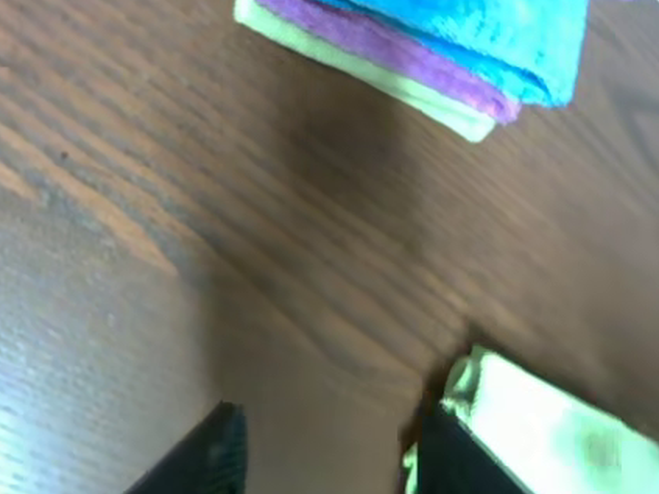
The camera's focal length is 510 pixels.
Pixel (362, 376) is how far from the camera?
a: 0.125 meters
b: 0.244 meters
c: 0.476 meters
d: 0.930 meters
b
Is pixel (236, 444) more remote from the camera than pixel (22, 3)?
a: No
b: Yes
a
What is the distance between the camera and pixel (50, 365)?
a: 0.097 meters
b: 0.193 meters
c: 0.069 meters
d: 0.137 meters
b
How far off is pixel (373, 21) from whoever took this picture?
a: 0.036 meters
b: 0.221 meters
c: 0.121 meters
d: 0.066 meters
b
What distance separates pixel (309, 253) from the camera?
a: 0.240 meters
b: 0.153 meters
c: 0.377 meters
a
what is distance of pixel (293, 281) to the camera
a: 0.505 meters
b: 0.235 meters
b
